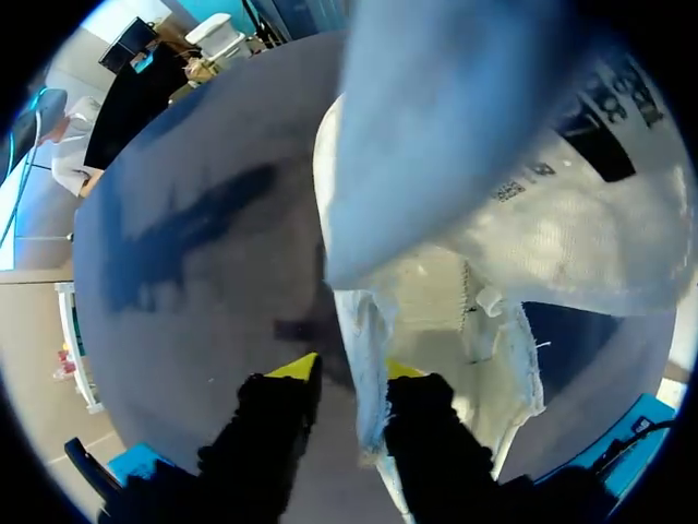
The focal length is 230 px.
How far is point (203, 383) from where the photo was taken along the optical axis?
0.196m

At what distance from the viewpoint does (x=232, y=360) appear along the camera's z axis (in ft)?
0.616

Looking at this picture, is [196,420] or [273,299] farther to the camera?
[196,420]

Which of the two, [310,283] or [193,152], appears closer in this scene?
[310,283]

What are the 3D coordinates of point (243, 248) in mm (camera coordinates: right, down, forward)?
(-89, -16, 185)

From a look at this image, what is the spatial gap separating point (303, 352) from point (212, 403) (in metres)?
0.147

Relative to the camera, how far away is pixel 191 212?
0.197 metres

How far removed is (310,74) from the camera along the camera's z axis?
0.177 metres

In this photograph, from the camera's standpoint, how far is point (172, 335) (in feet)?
0.667

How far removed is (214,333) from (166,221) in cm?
14.5

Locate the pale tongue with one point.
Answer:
[458, 131]

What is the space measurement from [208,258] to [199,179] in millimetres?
88

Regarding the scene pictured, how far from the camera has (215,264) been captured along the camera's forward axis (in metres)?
0.190

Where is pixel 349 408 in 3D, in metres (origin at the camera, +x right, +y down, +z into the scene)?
(0.002, 0.120, 0.169)

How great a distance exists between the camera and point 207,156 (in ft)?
0.638

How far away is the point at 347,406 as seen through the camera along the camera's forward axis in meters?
0.170

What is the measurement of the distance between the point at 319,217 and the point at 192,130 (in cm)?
21.8
